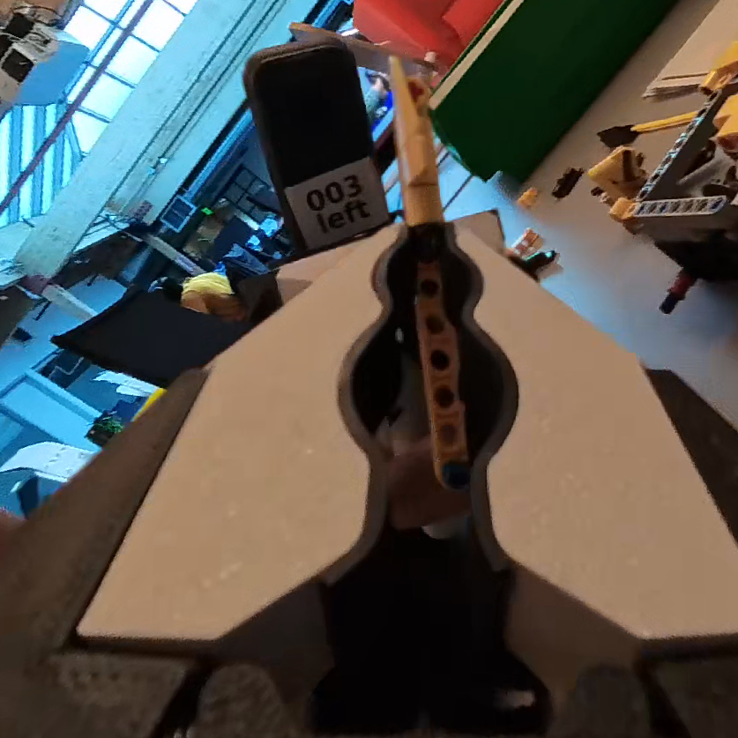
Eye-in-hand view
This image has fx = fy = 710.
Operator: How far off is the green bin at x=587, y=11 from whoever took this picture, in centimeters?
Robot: 54.6cm.
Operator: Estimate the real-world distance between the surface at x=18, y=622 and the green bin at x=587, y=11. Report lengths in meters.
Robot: 0.612m.
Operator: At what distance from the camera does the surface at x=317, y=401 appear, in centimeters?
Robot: 9.2cm.
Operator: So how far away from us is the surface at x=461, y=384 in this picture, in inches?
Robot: 4.4in.
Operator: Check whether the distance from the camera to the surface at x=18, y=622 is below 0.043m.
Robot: No.
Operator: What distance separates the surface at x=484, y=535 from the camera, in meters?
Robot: 0.074m.
